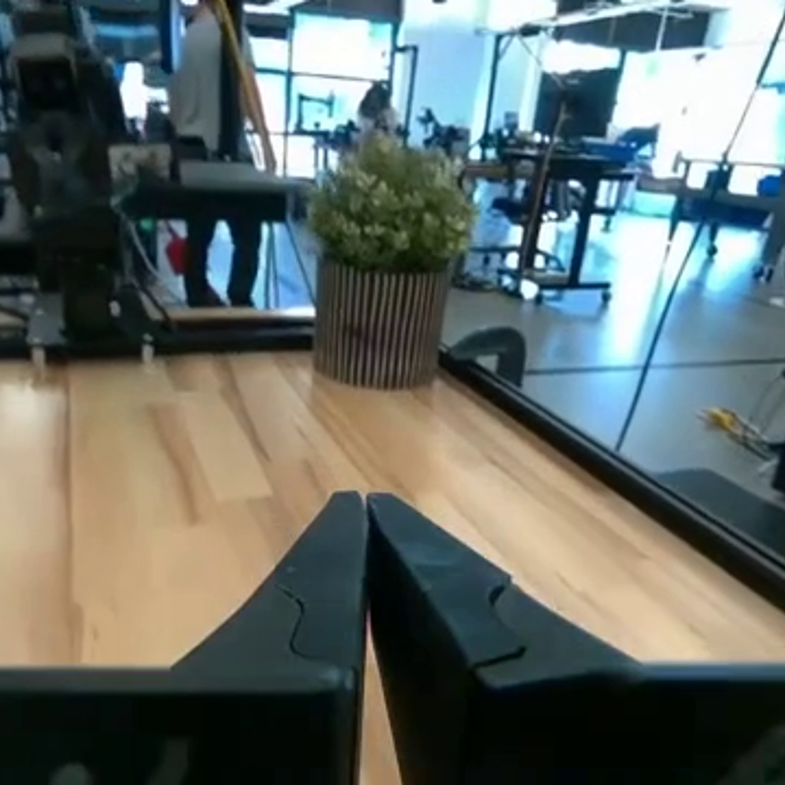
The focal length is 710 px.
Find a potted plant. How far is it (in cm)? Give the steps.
Location: (389, 203)
Endpoints: (392, 140), (392, 387)
Span in pixels = 387 - 140 = 247 px
Actual span ≈ 23.5 cm
Distance = focal length × actual span / span in pixels = 710 × 23.5 / 247 = 67.6 cm
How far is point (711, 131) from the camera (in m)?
4.392
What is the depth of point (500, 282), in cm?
526.0
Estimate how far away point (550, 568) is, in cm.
43.0
